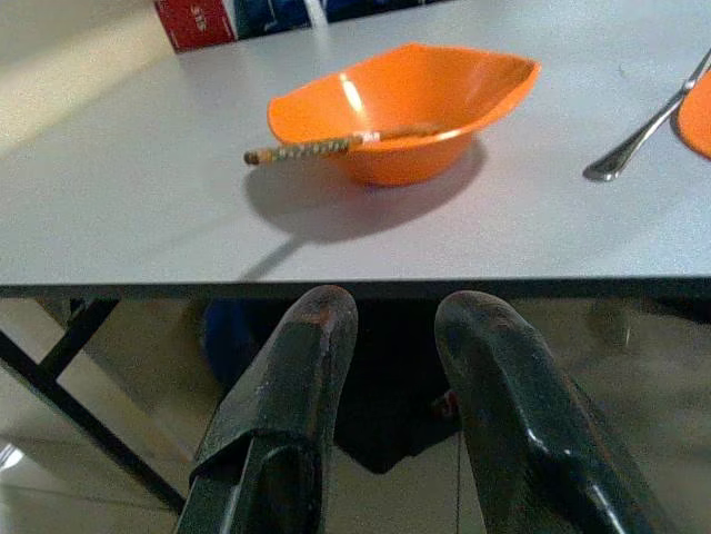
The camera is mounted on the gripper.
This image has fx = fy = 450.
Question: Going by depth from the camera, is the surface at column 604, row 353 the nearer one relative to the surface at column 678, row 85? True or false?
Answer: false

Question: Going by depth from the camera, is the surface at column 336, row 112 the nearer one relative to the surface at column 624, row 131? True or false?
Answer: false

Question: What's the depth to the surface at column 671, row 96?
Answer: 35.7 centimeters

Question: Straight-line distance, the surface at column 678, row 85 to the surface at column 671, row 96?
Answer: 2.3 centimeters

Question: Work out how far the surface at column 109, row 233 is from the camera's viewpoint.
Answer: 37.9 centimeters

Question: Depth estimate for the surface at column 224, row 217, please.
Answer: 35.8 centimeters

